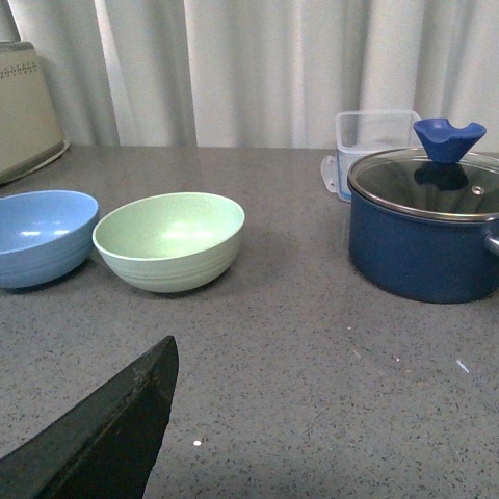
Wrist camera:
Operator: left shift needed to align gripper with the blue bowl @ (x=25, y=236)?
Robot: Yes.
Operator: Give me the side offset to the green bowl @ (x=169, y=240), measured from the fingertips. Tell me briefly.
Robot: 148 millimetres to the left, more or less.
Operator: Looking at the image, is the navy lidded pot @ (x=441, y=234) situated on the gripper's left or right? Tell me briefly.
Robot: Right, that's it.
Operator: How far ahead along the tool axis is the green bowl @ (x=169, y=240) from the TCP? Tell me briefly.
Robot: 297 millimetres more.
Operator: how much further forward from fingertips to the navy lidded pot @ (x=441, y=234)
Tell me briefly.
Robot: Approximately 208 millimetres.
